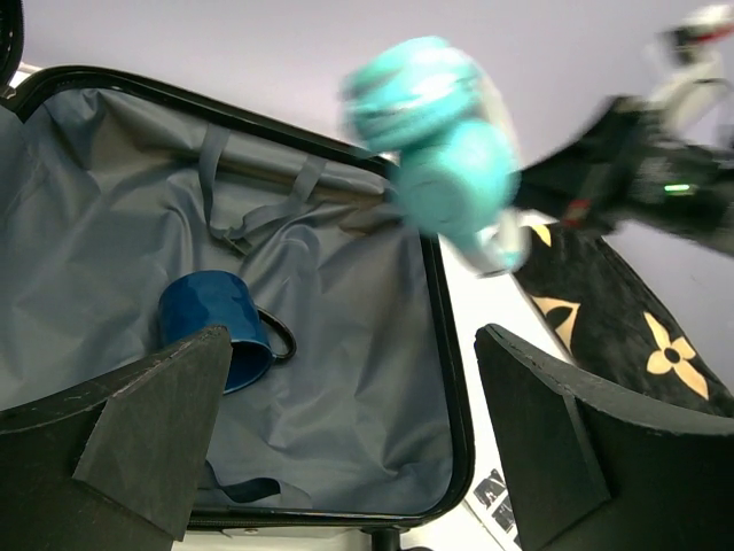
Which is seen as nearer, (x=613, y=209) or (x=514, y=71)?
(x=613, y=209)

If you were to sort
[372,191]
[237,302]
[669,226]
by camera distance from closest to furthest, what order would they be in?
[669,226] < [237,302] < [372,191]

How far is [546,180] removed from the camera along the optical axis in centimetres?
34.4

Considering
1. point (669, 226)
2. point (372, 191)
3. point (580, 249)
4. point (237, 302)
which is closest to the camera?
point (669, 226)

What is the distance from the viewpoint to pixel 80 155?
0.482 meters

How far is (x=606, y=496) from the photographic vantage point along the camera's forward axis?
70mm

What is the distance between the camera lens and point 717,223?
27.8 centimetres

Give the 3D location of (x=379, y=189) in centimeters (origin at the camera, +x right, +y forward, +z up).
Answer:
(1.1, 56.4, 11.5)

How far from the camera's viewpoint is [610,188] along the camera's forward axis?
0.310 m

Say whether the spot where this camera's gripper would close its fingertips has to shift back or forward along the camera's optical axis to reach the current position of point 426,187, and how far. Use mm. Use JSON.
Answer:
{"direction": "forward", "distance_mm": 146}

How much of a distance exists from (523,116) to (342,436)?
2.141ft

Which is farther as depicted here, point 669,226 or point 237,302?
point 237,302

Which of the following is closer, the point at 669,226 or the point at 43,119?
the point at 669,226

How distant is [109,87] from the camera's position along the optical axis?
1.517 feet

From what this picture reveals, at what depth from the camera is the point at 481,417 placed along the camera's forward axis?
20.79 inches

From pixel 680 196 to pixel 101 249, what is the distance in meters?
0.496

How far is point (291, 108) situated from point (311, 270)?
1.056 ft

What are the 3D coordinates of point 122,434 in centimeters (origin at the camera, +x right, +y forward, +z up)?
(-4.8, 8.6, -3.0)

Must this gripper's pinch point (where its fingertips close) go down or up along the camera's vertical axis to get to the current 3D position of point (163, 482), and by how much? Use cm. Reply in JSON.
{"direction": "down", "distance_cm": 3.0}

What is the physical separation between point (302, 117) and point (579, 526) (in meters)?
0.739

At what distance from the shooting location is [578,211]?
325mm

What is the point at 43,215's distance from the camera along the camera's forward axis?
0.422 m

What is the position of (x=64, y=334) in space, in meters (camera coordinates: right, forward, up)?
(-0.268, 0.389, -0.046)

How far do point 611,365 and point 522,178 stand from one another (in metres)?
0.422

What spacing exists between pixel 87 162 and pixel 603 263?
2.633ft

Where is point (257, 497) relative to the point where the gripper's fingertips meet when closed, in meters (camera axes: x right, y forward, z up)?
(-0.070, 0.150, -0.129)

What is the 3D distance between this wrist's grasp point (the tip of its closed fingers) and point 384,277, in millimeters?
379
